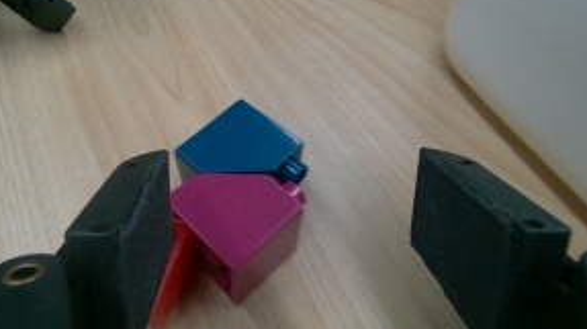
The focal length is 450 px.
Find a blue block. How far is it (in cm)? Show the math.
Pixel: (240, 144)
Endpoints: (184, 141), (290, 134)
Size in the image = sqrt((290 - 184)^2 + (141 - 134)^2) = 106 px
Actual size ≈ 3.5 cm
Depth = focal length * actual size / size in the image = 450 * 3.5 / 106 = 14.9 cm
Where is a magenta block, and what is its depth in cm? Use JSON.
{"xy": [238, 233], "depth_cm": 12.5}
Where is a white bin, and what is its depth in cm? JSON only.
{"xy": [581, 58], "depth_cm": 13.7}
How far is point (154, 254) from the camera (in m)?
0.086
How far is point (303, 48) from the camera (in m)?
0.217
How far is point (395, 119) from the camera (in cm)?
19.1
